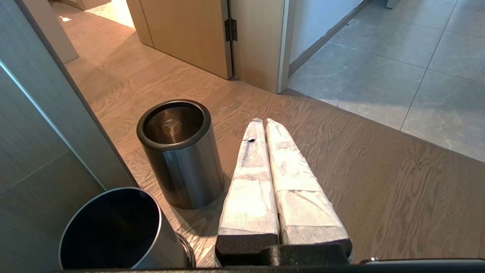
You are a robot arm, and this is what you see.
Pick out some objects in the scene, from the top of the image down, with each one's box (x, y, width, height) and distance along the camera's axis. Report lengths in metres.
- wooden door: [140, 0, 92, 78], 1.308 m
- metal door hinge: [224, 19, 14, 23], 1.180 m
- dark metal trash can: [137, 100, 87, 109], 0.756 m
- dark metal trash can: [58, 187, 137, 83], 0.624 m

